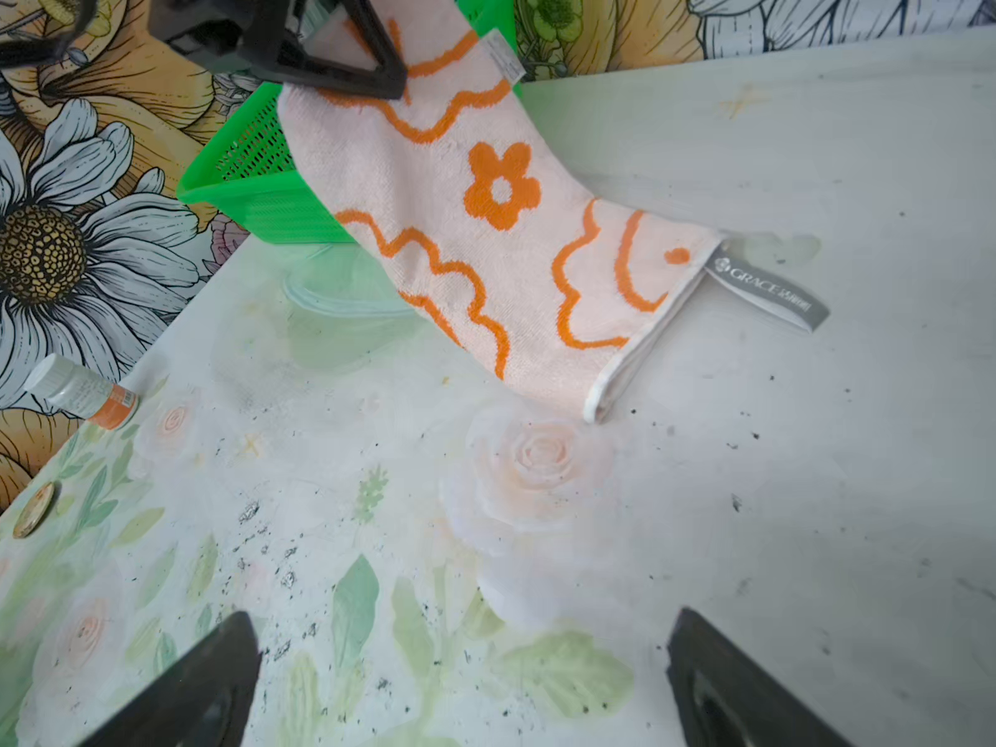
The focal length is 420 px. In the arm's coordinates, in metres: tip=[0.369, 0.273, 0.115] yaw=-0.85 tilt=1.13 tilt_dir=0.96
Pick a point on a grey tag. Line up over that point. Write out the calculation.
Grey tag: pixel (770, 291)
Spot straight below the gripper: (570, 667)
Offset right in the picture ≈ 0.125 m
Offset up in the picture ≈ 0.148 m
Picture right, in the arm's axes = (cos(yaw), sin(yaw)) = (cos(-0.85), sin(-0.85)) = (0.660, -0.751)
Picture up, in the arm's axes = (-sin(yaw), cos(yaw)) = (0.751, 0.660)
Move = offset right * picture right + offset up * picture up = 0.125 * (0.660, -0.751) + 0.148 * (0.751, 0.660) = (0.194, 0.004) m
New position = tip + move = (0.369, 0.273) + (0.194, 0.004) = (0.563, 0.277) m
Distance to move = sqrt(0.194^2 + 0.004^2) = 0.194 m
Already lined up (within 0.02 m)? 0.194 >= 0.02, so no
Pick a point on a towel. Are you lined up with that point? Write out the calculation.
Towel: pixel (550, 276)
Spot straight below the gripper: (570, 667)
Offset right in the picture ≈ 0.024 m, after correcting for the viewing angle (in raw pixels, the point is left of the landing spot)
Offset up in the picture ≈ 0.184 m
Picture right, in the arm's axes = (cos(yaw), sin(yaw)) = (cos(-0.85), sin(-0.85)) = (0.660, -0.751)
Picture up, in the arm's axes = (-sin(yaw), cos(yaw)) = (0.751, 0.660)
Move = offset right * picture right + offset up * picture up = 0.024 * (0.660, -0.751) + 0.184 * (0.751, 0.660) = (0.154, 0.103) m
New position = tip + move = (0.369, 0.273) + (0.154, 0.103) = (0.523, 0.376) m
Distance to move = sqrt(0.154^2 + 0.103^2) = 0.185 m
Lined up (within 0.02 m)? 0.185 >= 0.02, so no
